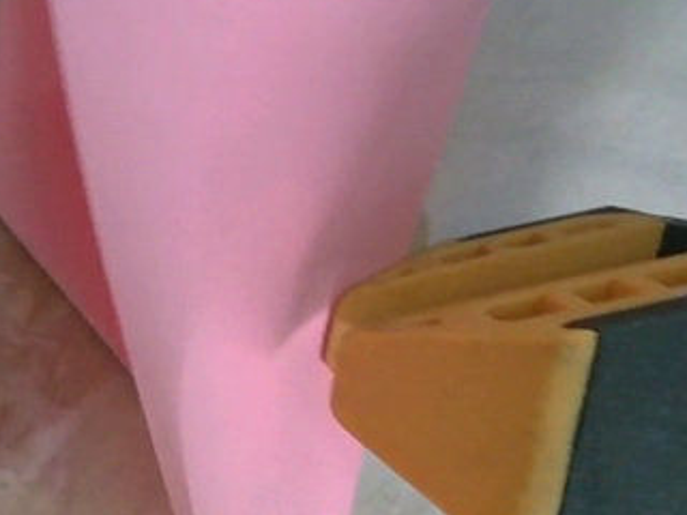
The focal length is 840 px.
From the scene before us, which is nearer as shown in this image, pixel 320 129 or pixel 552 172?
pixel 320 129

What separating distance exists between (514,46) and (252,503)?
0.106 meters

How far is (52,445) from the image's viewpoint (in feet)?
0.342

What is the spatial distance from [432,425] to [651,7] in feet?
0.556

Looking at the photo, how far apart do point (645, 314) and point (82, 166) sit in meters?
0.072

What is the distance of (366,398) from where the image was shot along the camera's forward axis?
5.14 inches

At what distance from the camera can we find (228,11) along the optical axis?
0.347ft

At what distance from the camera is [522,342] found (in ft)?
0.365

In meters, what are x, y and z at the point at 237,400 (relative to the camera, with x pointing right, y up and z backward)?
(-0.017, -0.023, -0.131)

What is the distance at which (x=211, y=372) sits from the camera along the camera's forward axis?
0.124 meters

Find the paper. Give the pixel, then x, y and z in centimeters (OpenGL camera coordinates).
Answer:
(280, 67), at (-0.9, 2.7, -11.7)

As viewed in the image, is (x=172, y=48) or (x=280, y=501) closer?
(x=172, y=48)

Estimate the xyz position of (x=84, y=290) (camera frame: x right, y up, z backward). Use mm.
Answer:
(-32, -4, -100)

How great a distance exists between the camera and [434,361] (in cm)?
12.1

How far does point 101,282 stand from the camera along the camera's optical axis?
0.102m

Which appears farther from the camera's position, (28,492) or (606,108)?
(606,108)

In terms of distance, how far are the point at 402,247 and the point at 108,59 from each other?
0.273 feet

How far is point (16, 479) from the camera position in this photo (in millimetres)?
101
